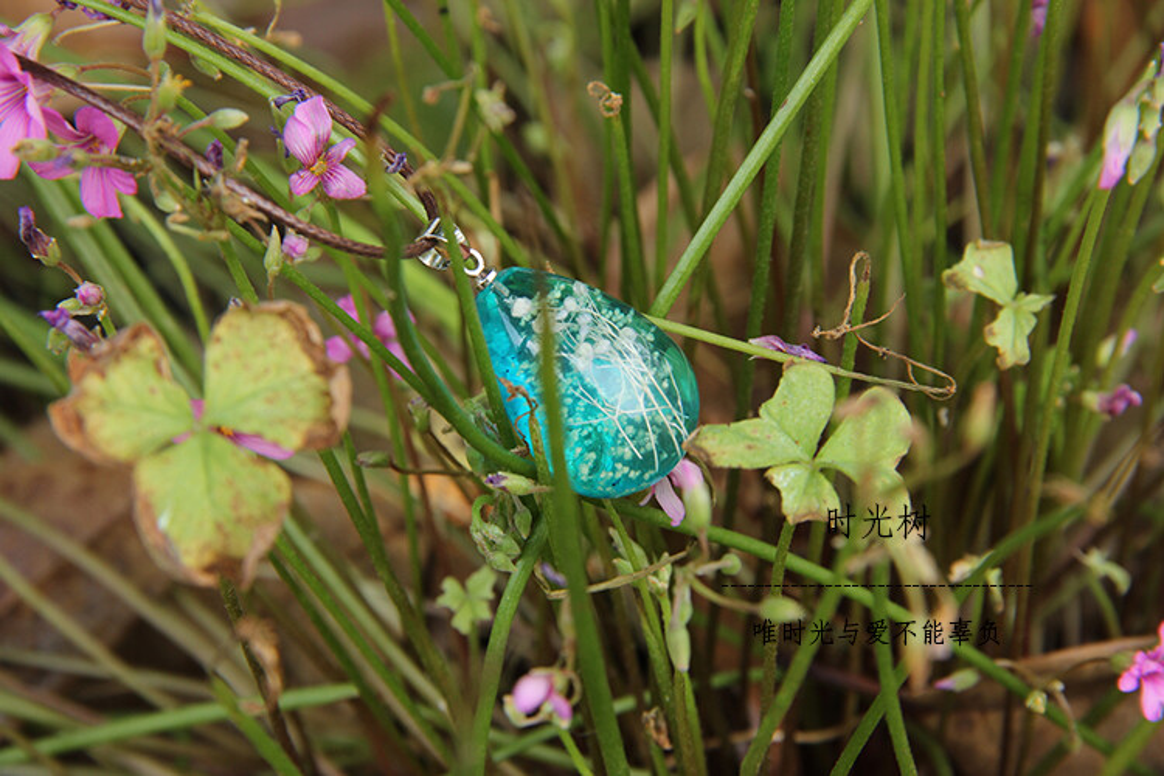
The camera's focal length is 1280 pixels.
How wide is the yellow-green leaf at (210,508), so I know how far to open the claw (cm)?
The yellow-green leaf at (210,508): about 1.3 centimetres.
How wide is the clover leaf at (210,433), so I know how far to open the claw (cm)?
The clover leaf at (210,433): about 2.3 centimetres.
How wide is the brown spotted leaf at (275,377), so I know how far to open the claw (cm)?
The brown spotted leaf at (275,377): about 1.6 centimetres.
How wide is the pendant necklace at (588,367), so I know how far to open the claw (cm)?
The pendant necklace at (588,367): about 1.9 centimetres.
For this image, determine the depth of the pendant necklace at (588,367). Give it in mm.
I'd estimate 140 millimetres.
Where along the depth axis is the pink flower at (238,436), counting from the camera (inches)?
5.1 inches, roughly.
